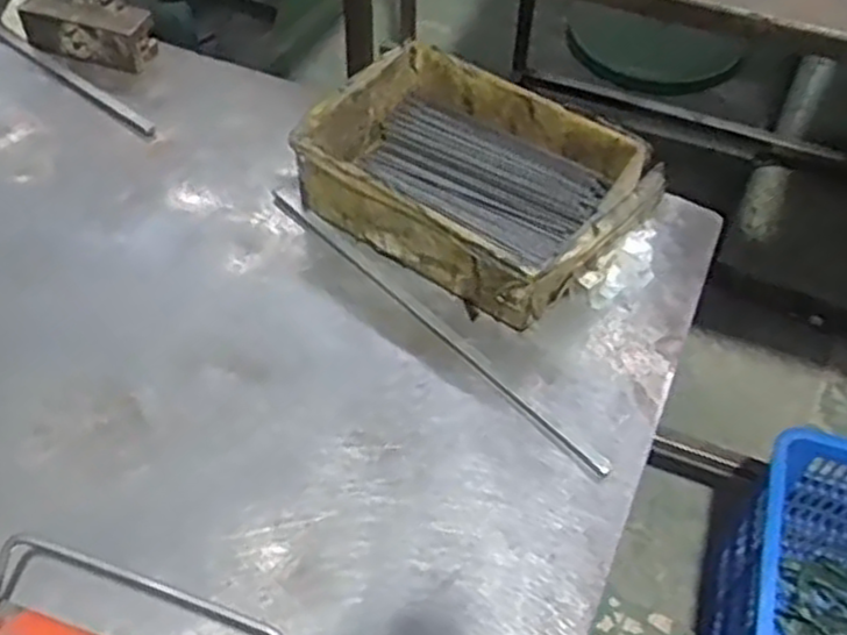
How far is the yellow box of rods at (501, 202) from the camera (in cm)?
70.8
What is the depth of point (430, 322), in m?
0.665
